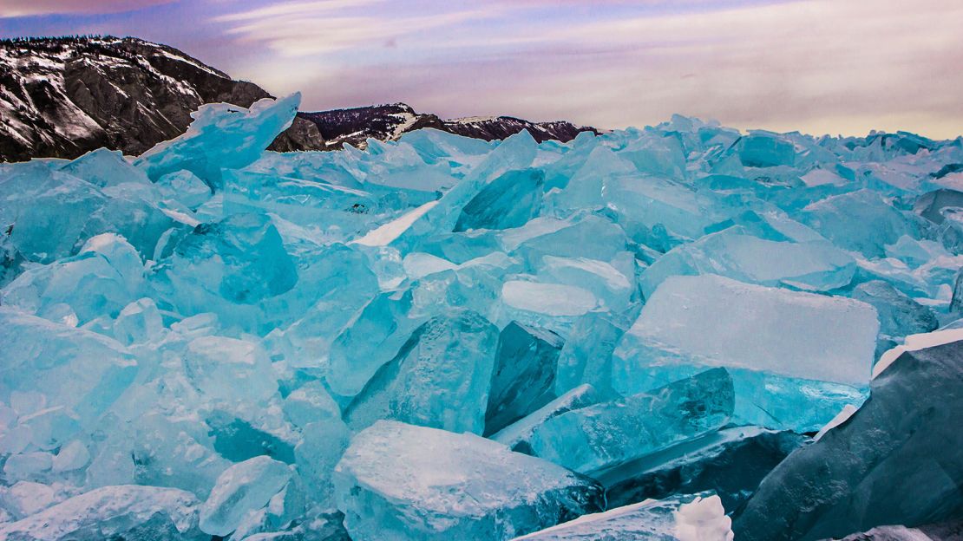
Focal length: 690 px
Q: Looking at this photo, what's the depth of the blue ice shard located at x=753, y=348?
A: About 2.39 metres.
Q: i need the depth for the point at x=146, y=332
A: The camera is 2.54 metres from the point at x=146, y=332.
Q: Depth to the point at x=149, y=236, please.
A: That's 2.79 metres.
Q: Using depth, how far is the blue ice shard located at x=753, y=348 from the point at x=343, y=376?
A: approx 1.44 metres
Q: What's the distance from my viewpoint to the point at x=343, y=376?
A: It's about 2.44 metres away.
